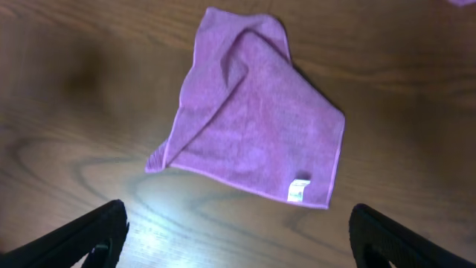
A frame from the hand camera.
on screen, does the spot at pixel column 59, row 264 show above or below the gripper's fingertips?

The spot at pixel column 59, row 264 appears below the gripper's fingertips in the frame.

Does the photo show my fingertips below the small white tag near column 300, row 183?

Yes.

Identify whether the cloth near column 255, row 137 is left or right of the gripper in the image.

In the photo, the cloth near column 255, row 137 is found to the right of the gripper.

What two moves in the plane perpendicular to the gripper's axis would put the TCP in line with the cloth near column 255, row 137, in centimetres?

The sideways and vertical offset from the gripper's axis to the cloth near column 255, row 137 is 2.6 centimetres right and 7.7 centimetres down.

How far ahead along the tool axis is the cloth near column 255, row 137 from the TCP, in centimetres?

In the pointing direction, the distance still to close between the jaws and the cloth near column 255, row 137 is 23.7 centimetres.

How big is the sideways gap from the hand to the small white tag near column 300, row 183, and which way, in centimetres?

The lateral move that lines the hand up with the small white tag near column 300, row 183 is 8.5 centimetres right.

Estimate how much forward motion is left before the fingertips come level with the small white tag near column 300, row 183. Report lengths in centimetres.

Moving straight along its axis, the tool tip reaches the level of the small white tag near column 300, row 183 after 19.7 centimetres.

